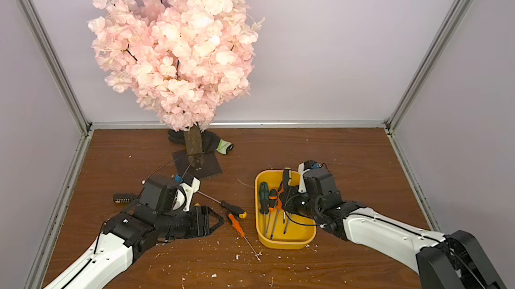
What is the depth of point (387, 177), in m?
1.08
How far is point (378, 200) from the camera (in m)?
1.03
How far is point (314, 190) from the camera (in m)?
0.73
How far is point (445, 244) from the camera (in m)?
0.49
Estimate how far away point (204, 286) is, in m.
0.86
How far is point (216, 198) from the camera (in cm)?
102.4
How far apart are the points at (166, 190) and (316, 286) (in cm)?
51.0
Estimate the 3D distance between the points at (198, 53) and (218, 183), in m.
0.52
